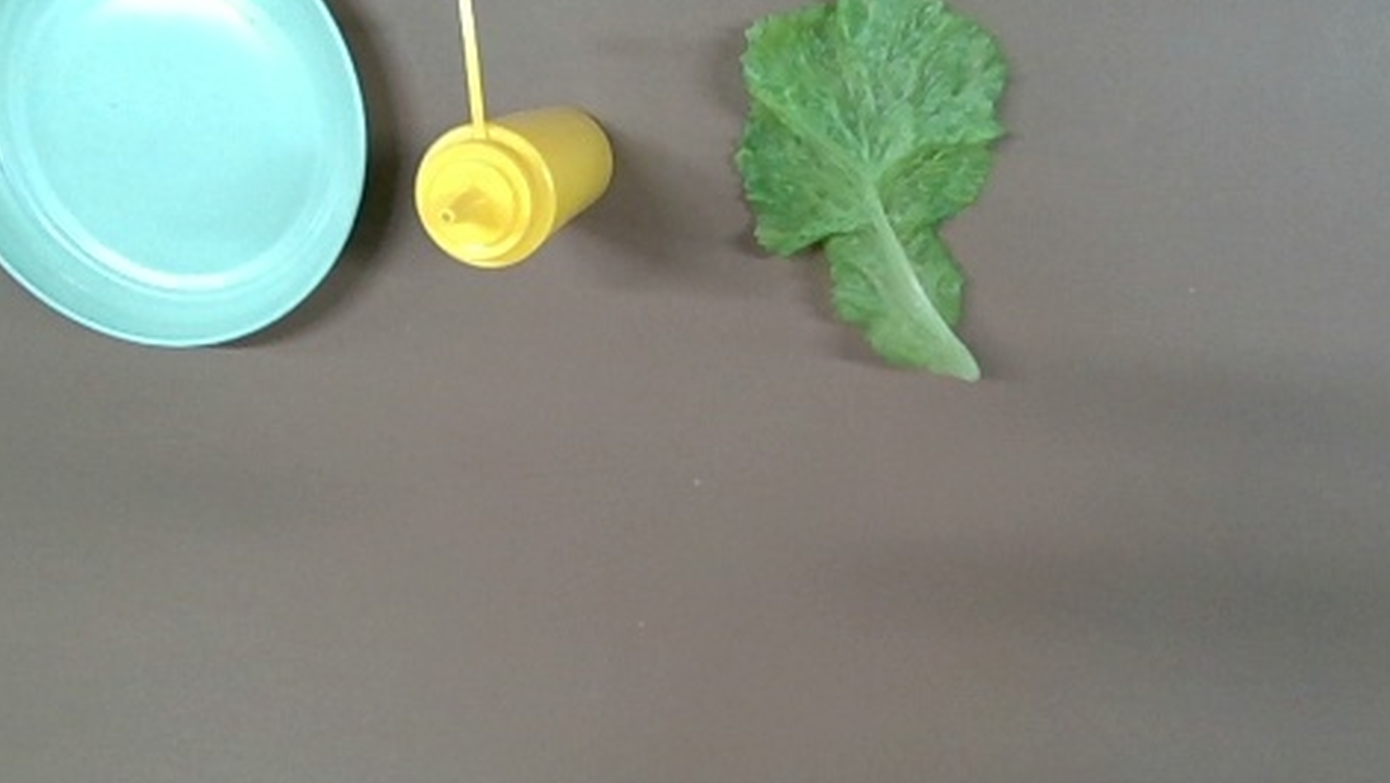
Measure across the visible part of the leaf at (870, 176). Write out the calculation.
Physical span ≈ 10.7 cm
Opposite edges: (738, 164), (982, 188)
Apparent span = sqrt((982 - 738)^2 + (188 - 164)^2) = 245 px
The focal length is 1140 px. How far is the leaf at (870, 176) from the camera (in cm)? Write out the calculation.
Distance from the camera = focal length * physical span / apparent span = 1140 * 10.7 / 245 = 49.8 cm
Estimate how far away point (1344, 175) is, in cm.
49.0
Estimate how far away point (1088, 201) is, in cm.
50.2
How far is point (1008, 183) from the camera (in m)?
0.50
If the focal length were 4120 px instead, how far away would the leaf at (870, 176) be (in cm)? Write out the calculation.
Distance from the camera = focal length * physical span / apparent span = 4120 * 10.7 / 245 = 179.9 cm
